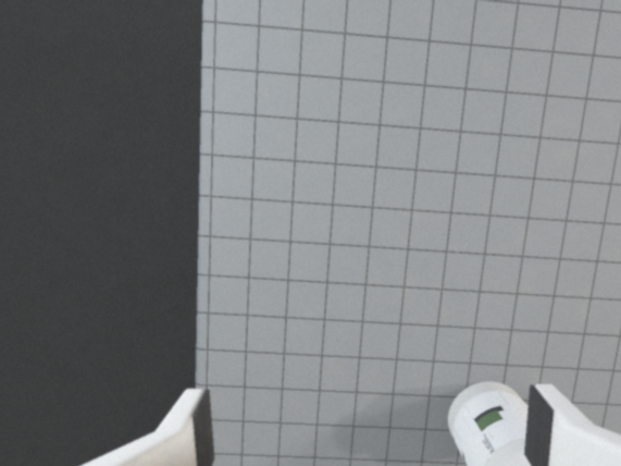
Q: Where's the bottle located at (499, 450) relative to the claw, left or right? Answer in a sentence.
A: With the gripper as reference, the bottle located at (499, 450) sits to the right.
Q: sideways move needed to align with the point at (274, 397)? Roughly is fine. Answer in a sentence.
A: Centering the tool tip on the point at (274, 397) calls for a sideways translation of 52 millimeters left.
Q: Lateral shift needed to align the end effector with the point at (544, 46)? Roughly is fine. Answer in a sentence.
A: The lateral shift required before the jaws line up with the point at (544, 46) is 120 millimeters right.
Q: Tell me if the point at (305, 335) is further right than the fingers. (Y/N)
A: N.
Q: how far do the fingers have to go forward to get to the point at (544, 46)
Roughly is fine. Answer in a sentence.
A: The gripper's remaining advance to be level with the point at (544, 46) is 202 millimeters.
